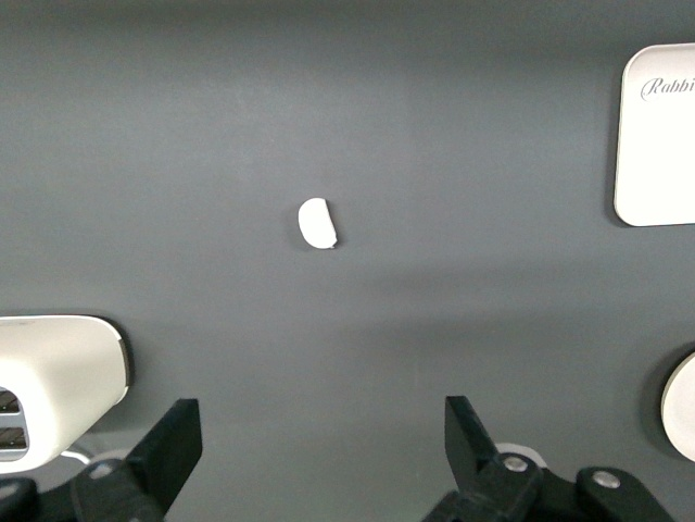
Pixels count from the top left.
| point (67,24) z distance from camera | 502 mm |
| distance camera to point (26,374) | 411 mm |
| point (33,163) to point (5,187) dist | 49 mm |
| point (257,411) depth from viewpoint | 601 mm |
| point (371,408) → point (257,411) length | 163 mm |
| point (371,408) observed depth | 602 mm |
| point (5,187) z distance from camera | 536 mm |
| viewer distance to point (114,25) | 503 mm |
